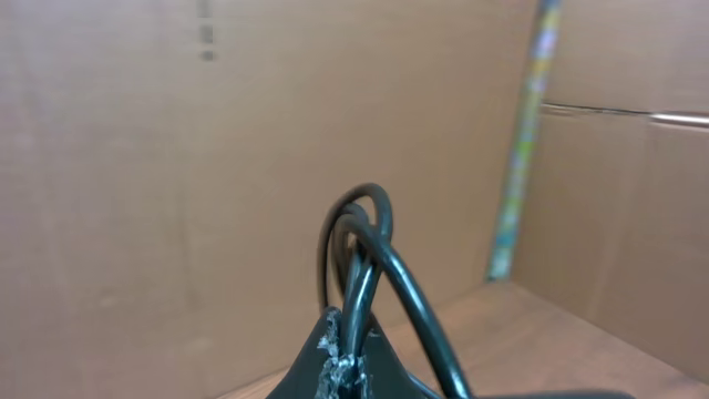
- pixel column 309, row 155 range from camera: 548mm
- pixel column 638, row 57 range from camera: 628mm
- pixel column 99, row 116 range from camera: 400mm
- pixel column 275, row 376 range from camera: 624mm
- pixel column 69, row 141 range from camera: 392mm
